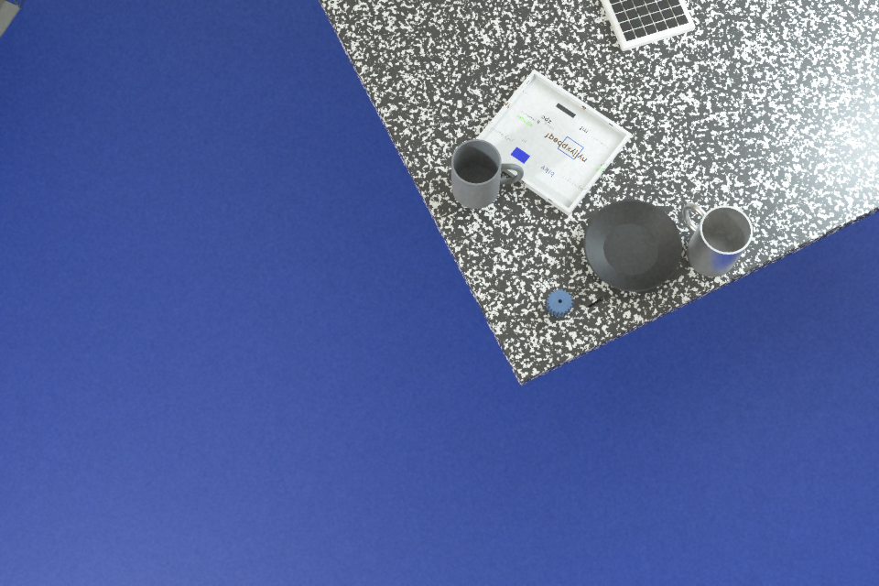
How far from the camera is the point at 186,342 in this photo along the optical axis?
8.694ft

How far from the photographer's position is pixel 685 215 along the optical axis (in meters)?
1.708

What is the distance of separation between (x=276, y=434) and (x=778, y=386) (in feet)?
3.909

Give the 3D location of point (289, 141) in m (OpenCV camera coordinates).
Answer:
(-0.385, -0.390, 2.809)

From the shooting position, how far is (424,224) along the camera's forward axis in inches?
107.54

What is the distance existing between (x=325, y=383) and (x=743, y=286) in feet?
3.413

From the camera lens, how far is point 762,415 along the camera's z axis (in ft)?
8.422

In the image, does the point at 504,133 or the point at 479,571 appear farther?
the point at 479,571

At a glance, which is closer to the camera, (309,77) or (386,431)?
(386,431)

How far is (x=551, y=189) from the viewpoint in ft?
5.814

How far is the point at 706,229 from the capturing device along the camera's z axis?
173.1 cm

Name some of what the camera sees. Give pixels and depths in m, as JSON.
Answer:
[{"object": "gear", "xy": [559, 303], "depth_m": 1.694}, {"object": "plate", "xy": [633, 245], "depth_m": 1.738}]

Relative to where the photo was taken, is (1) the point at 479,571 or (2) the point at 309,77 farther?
(2) the point at 309,77

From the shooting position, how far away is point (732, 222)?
1687 millimetres

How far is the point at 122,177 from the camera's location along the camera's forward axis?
9.148ft

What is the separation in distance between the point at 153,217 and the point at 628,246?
1444 millimetres

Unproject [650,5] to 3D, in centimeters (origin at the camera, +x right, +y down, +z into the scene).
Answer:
(35.9, -48.8, 185.6)

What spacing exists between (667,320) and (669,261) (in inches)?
37.46
